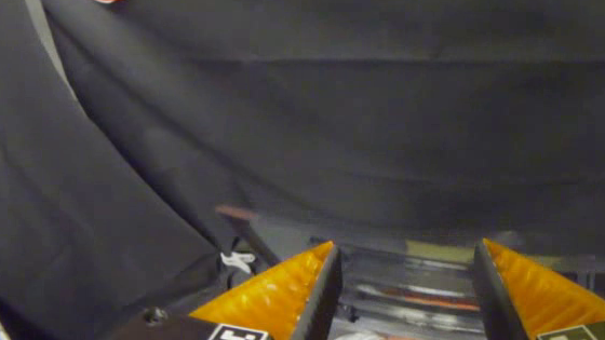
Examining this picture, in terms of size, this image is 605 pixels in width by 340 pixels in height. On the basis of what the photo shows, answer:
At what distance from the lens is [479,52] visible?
373mm

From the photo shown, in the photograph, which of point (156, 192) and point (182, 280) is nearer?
point (156, 192)

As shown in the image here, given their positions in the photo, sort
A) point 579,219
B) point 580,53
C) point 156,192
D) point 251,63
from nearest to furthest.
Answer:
point 580,53, point 251,63, point 579,219, point 156,192

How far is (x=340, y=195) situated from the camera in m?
0.867

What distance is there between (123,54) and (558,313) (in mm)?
861

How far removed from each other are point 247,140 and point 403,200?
38.7cm

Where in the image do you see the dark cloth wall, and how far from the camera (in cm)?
(405,85), 47.7 cm

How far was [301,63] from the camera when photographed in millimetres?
515

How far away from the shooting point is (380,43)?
424 mm

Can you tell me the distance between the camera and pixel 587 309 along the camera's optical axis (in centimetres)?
7.5

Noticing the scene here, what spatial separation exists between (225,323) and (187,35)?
594 millimetres

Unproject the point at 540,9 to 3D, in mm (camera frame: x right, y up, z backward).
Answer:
(258, 205, -281)

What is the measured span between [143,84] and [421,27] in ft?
2.187

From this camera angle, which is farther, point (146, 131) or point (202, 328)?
point (146, 131)

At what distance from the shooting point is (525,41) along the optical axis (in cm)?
32.9

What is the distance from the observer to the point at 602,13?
24.3 centimetres

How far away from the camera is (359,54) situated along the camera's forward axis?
457 mm

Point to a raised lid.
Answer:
(405, 294)

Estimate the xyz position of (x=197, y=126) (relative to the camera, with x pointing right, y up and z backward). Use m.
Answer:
(-0.263, 0.107, -0.824)
